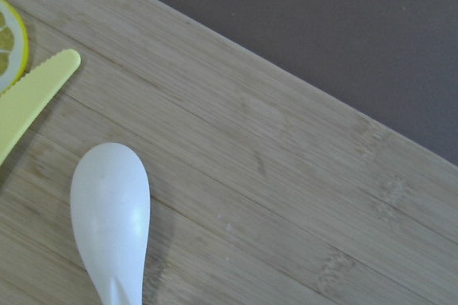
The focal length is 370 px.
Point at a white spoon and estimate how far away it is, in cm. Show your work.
Location: (109, 199)
Endpoints: (76, 243), (146, 243)
Apparent size = 146 − 76 = 70 px
Actual size ≈ 3.2 cm
Depth = focal length × actual size / apparent size = 370 × 3.2 / 70 = 16.9 cm
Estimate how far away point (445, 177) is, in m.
0.187
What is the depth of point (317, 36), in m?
0.192
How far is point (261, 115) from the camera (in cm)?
18.9
